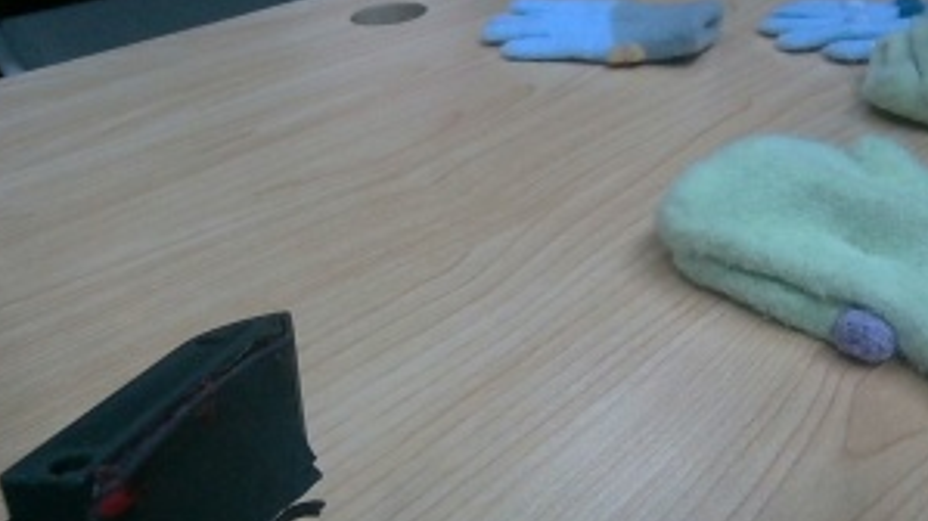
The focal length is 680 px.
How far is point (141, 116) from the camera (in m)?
0.331
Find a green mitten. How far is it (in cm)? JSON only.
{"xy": [820, 231], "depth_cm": 18.6}
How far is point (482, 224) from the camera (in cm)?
23.6
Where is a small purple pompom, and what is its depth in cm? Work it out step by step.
Pixel: (861, 330)
Edges: (835, 322), (896, 352)
Apparent span = √((896 − 835)² + (352 − 322)²) = 68 px
Physical span ≈ 1.6 cm
Depth = focal length × physical span ÷ apparent span = 680 × 1.6 ÷ 68 = 16.0 cm
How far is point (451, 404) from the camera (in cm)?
17.2
